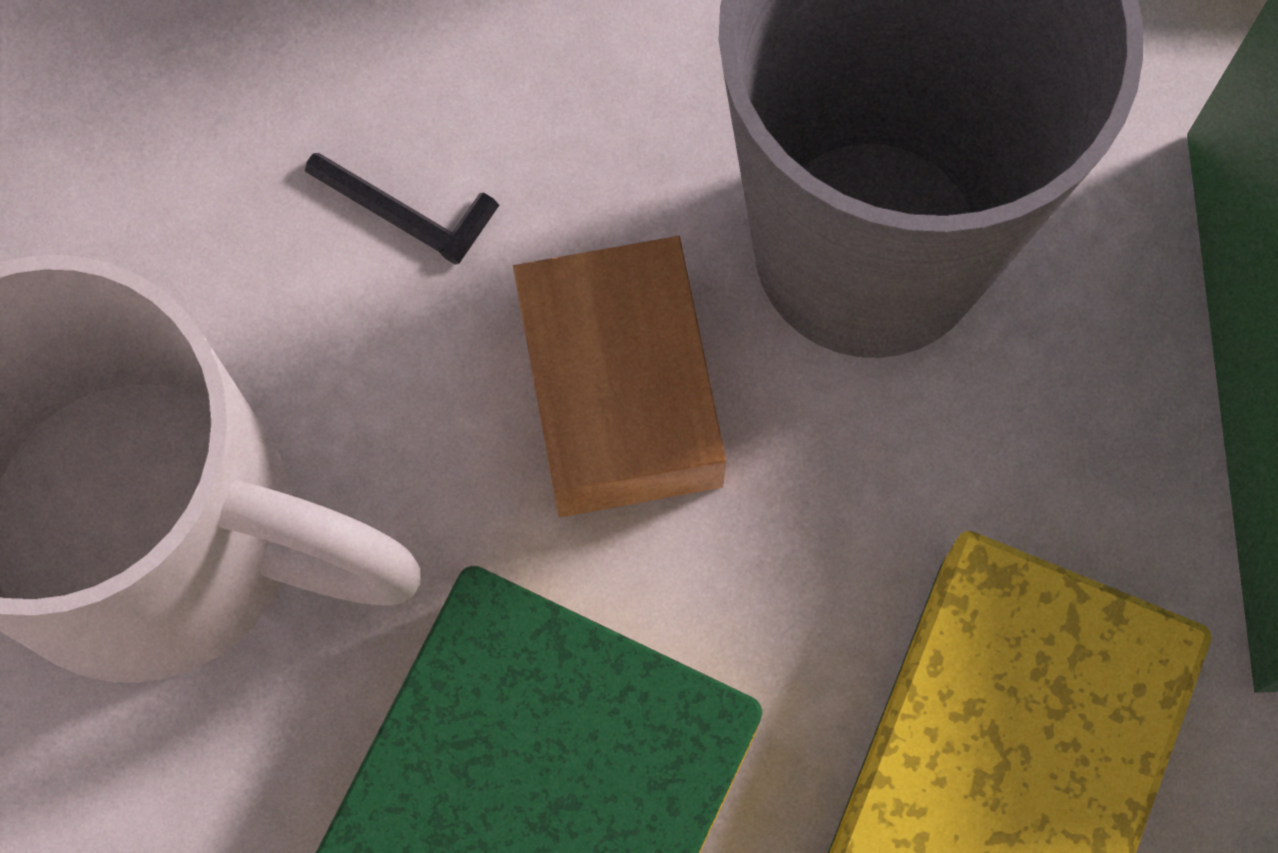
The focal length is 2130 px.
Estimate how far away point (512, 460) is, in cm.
48.7
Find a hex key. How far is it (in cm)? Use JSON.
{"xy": [403, 213], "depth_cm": 49.8}
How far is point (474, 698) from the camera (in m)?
0.444
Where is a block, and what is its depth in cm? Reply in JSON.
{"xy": [620, 376], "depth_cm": 46.7}
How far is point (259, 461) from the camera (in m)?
0.440
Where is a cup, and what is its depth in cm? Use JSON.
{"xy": [914, 148], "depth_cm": 50.1}
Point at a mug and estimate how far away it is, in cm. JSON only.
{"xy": [133, 474], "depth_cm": 48.3}
